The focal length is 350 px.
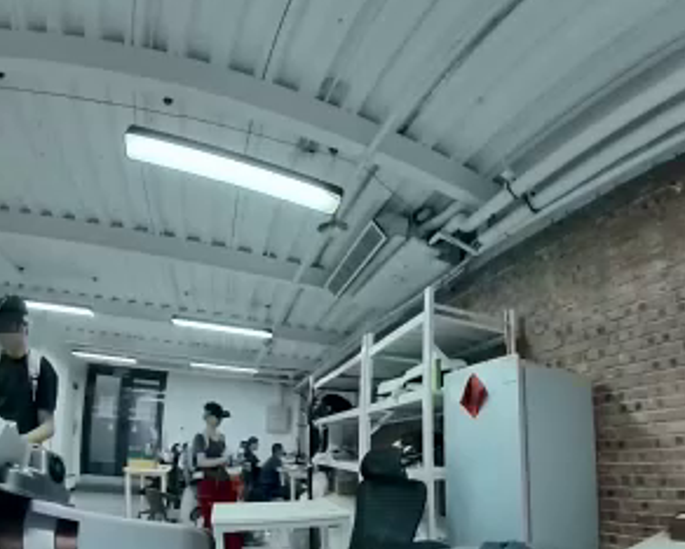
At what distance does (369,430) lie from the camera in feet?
7.992

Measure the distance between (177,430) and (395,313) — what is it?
417.5cm

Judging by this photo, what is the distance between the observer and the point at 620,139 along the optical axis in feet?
4.421

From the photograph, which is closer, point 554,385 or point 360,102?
point 554,385

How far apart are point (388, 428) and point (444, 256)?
1.417m

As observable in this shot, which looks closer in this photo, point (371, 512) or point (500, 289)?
point (371, 512)

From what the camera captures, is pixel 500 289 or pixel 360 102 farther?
pixel 500 289

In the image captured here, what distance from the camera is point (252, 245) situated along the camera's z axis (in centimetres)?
368.0

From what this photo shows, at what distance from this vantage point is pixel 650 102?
1.097 meters

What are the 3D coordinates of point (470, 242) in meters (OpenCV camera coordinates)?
(0.862, -0.249, 2.423)

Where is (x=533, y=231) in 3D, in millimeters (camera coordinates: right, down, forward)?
(1230, -348, 2179)

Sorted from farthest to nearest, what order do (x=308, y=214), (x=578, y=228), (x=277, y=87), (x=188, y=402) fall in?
(x=188, y=402) > (x=308, y=214) > (x=277, y=87) > (x=578, y=228)

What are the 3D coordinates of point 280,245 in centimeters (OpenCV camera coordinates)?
(-58.2, -27.7, 362.7)

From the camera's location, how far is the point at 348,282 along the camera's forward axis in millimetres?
3370

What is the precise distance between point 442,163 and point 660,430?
1.978 m

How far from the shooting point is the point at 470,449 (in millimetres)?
1311

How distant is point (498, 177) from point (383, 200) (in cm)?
87.8

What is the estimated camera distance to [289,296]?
457.3 centimetres

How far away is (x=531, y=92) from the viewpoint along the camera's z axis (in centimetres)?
170.9

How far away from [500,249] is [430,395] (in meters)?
1.368

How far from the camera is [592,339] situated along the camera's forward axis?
146.8 cm

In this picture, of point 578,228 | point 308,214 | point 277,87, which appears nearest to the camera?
point 578,228

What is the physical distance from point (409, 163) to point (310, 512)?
2.199 metres
